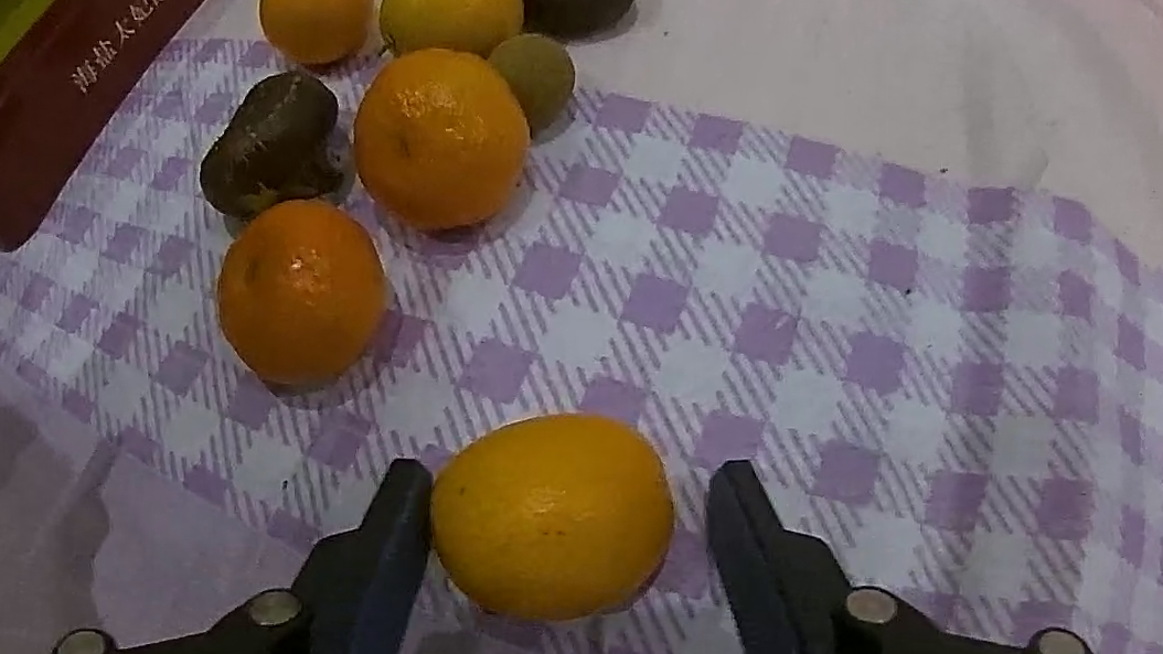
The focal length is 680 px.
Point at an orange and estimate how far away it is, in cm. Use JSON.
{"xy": [553, 516], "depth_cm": 9.8}
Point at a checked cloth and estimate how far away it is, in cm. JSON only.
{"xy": [961, 327], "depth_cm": 14.1}
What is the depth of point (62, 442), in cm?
14.1
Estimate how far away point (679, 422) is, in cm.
13.7
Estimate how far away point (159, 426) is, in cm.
14.4
